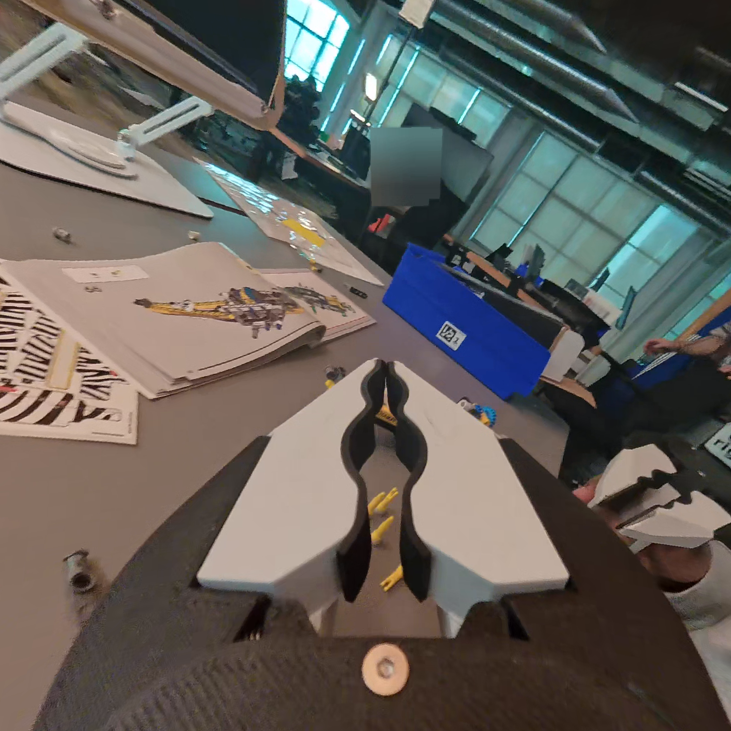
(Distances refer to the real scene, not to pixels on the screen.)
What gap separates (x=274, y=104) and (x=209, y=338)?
37.2 cm

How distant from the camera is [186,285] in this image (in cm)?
33.2

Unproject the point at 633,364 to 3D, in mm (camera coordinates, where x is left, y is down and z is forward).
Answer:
(-1830, 11, 2520)

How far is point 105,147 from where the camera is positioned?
49.7 centimetres

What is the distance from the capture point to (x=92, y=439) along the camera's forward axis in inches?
7.40

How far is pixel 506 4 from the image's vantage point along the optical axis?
14.706 feet

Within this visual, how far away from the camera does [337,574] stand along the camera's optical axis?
6.6cm

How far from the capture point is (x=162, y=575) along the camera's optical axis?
6.4cm

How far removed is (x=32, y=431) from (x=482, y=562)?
7.87 inches

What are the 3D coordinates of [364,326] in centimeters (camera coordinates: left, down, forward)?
(-0.3, -4.6, 52.2)

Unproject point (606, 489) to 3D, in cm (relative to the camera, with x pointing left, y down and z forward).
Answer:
(-13.9, 7.2, 20.7)

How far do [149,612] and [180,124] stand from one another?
1.872ft

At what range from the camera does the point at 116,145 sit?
53.5 centimetres

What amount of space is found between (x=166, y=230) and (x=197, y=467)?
31.2cm

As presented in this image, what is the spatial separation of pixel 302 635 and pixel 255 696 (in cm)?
1.0

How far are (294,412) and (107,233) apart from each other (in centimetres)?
22.8

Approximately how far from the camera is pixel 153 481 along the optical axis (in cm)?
18.6

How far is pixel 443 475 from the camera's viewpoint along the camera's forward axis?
3.23 inches
